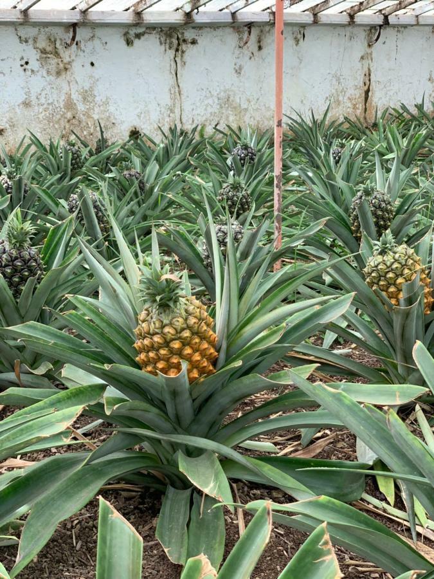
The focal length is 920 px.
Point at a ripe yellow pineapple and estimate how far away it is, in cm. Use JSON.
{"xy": [173, 329], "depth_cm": 135.1}
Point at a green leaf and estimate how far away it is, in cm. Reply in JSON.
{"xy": [310, 479], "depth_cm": 138.9}
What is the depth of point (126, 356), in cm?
143.4
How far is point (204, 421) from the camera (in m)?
1.410
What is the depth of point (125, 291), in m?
1.472
